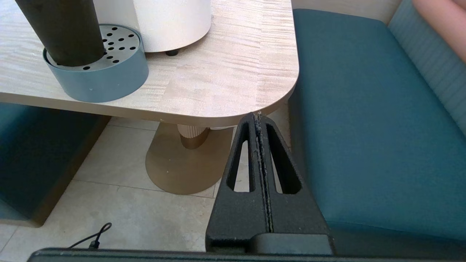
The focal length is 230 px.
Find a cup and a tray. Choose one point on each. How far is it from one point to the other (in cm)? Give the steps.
Cup: pixel (62, 32), depth: about 24.5 cm
Tray: pixel (105, 78), depth: about 28.1 cm
Difference across the image: about 4.9 cm
Depth difference = 28.1 - 24.5 = 3.6 cm
Distance = sqrt(difference across the image^2 + depth difference^2) = sqrt(4.9^2 + 3.6^2) = 6.1 cm
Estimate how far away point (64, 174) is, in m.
0.875
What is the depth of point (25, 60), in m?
0.369
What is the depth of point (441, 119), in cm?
71.1
